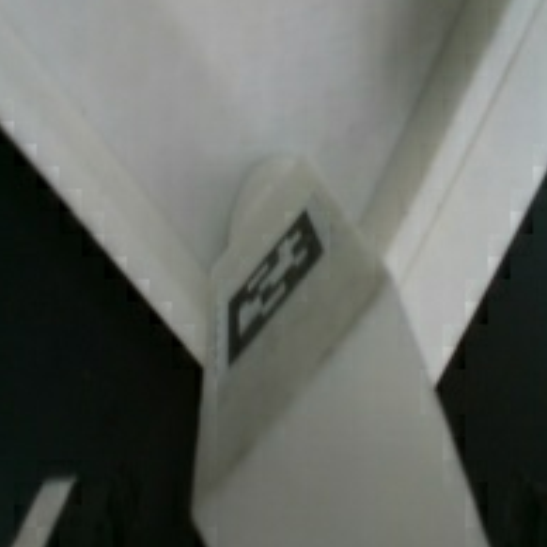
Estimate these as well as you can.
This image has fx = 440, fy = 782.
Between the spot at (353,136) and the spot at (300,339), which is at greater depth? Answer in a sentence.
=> Between the spot at (353,136) and the spot at (300,339), the one lying at greater depth is the spot at (353,136).
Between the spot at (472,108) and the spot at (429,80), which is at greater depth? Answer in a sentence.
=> Between the spot at (472,108) and the spot at (429,80), the one lying at greater depth is the spot at (429,80).
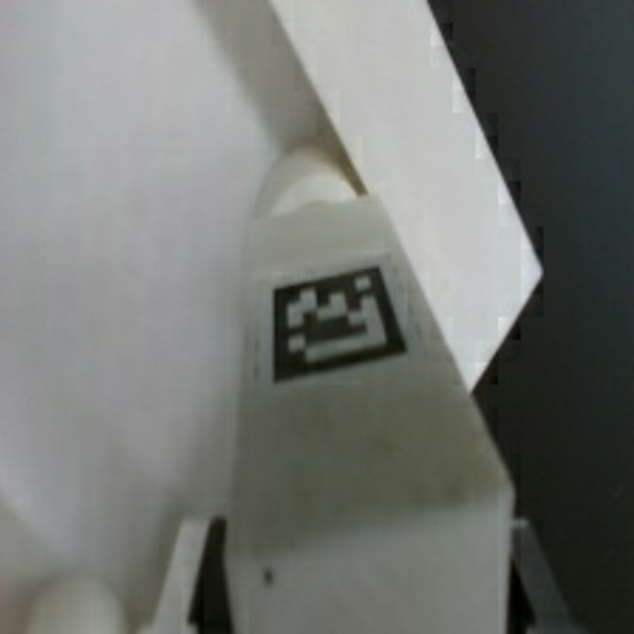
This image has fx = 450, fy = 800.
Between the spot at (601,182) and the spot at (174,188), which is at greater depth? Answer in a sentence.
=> Between the spot at (601,182) and the spot at (174,188), the one lying at greater depth is the spot at (601,182).
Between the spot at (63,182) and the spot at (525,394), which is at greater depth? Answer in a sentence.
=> Between the spot at (63,182) and the spot at (525,394), the one lying at greater depth is the spot at (525,394).
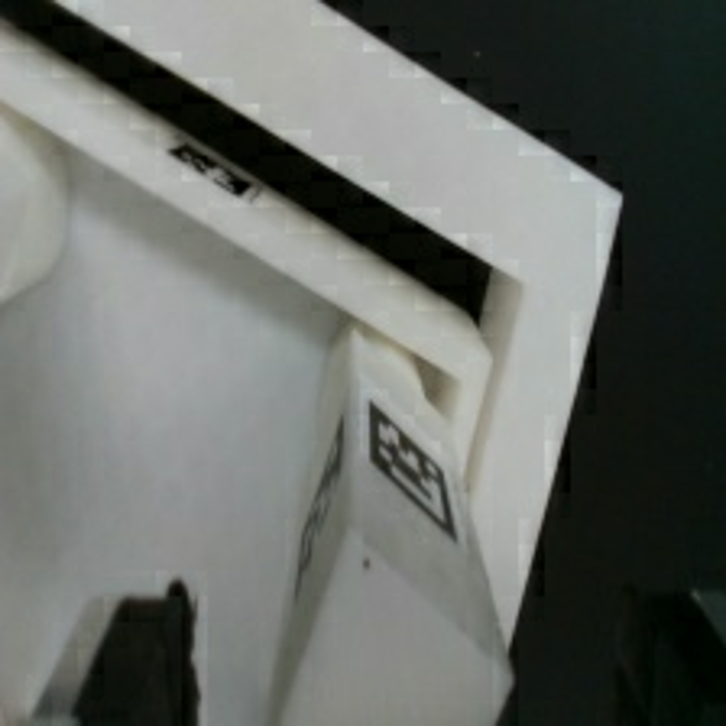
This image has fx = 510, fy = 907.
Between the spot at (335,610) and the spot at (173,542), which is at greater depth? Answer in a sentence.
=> Between the spot at (335,610) and the spot at (173,542), the one lying at greater depth is the spot at (173,542).
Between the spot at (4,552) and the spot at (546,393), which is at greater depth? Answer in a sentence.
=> Between the spot at (4,552) and the spot at (546,393), the one lying at greater depth is the spot at (4,552).
